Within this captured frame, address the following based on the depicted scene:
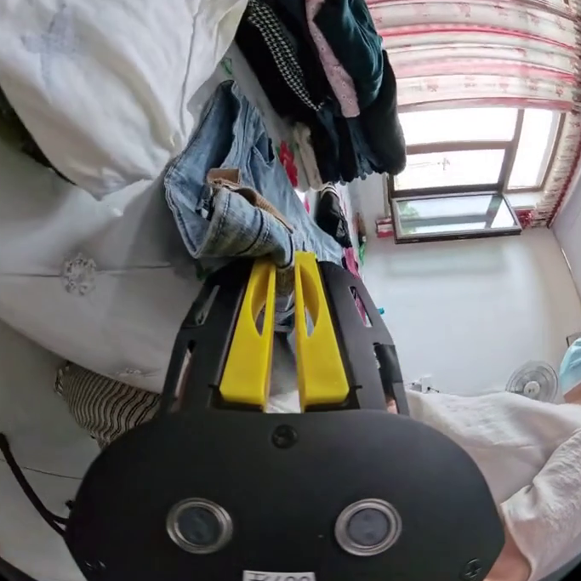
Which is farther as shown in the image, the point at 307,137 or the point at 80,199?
the point at 307,137

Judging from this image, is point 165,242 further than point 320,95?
No

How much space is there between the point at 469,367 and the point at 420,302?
1.18 meters

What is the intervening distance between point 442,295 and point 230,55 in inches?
143.07

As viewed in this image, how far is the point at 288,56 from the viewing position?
496 millimetres

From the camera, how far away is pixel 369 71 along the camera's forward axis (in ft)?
1.59

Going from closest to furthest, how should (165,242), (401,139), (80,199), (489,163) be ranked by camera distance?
(80,199), (165,242), (401,139), (489,163)

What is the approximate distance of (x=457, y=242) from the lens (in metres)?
3.18

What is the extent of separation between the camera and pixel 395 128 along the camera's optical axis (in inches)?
29.78

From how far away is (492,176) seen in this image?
8.456 ft

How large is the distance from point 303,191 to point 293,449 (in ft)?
3.61

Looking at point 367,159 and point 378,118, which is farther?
point 367,159

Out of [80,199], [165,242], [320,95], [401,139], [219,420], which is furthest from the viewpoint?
[401,139]

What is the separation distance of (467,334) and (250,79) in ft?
11.97

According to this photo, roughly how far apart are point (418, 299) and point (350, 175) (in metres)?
2.79

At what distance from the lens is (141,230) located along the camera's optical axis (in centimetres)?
29.4

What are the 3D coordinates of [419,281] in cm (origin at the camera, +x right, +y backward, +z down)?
(192.6, -327.8, -9.1)

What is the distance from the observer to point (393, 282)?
3.43 meters

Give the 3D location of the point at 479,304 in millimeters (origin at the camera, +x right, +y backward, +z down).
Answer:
(2703, -2831, 296)

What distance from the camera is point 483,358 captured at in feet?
8.47

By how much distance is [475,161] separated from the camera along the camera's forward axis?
8.150ft

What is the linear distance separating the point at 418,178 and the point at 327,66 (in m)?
3.33

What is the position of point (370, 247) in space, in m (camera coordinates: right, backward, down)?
(1.312, -3.738, -0.672)
